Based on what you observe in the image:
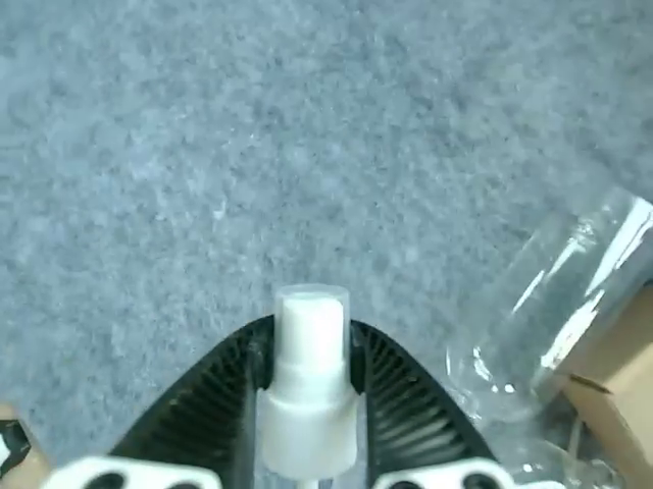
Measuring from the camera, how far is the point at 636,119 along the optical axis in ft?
0.675

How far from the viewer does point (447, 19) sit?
20.8 centimetres

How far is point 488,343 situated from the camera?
7.74 inches

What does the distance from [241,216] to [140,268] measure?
48 millimetres

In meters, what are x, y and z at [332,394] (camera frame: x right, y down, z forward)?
(-0.001, 0.038, 0.117)

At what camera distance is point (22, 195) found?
7.82 inches

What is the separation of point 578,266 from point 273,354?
14.7 centimetres

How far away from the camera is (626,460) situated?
17.3cm

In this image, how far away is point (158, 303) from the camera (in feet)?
0.644

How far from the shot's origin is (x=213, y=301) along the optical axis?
197 millimetres

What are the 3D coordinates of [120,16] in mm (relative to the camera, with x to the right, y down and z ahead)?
(-97, -102, 206)

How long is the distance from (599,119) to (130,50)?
8.30 inches

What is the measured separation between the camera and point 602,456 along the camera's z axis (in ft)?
0.634

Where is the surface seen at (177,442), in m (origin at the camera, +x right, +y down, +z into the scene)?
(-0.029, 0.035, 0.082)

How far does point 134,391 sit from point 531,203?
7.39 inches

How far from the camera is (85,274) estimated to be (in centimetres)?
19.6

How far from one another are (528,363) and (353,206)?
100 millimetres

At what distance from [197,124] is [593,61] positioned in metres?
0.179
